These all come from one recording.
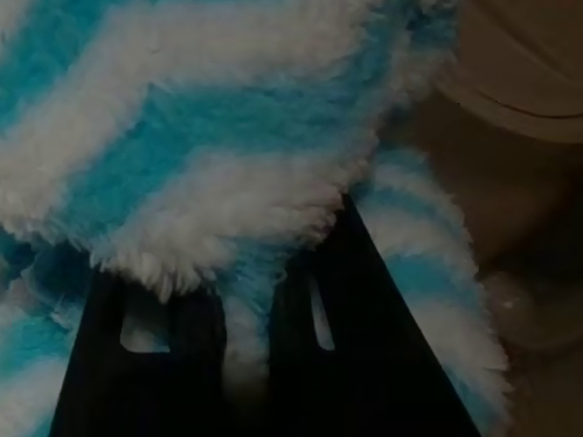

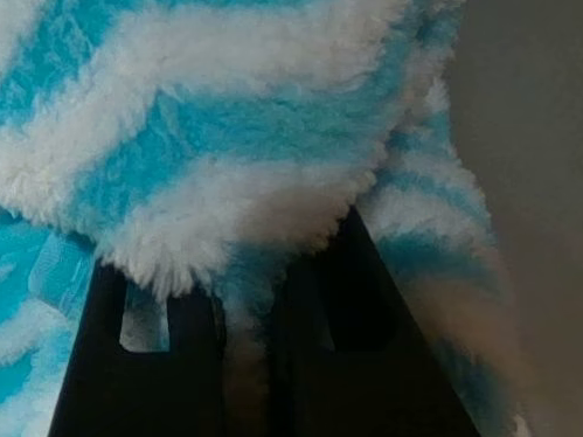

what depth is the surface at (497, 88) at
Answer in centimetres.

Approximately 20cm

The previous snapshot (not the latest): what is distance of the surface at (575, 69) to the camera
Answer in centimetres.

Approximately 27cm

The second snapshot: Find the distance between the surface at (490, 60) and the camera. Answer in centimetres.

Approximately 19cm

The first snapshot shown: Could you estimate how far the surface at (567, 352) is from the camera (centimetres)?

Approximately 38cm

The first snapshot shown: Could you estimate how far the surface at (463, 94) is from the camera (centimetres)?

Approximately 25cm

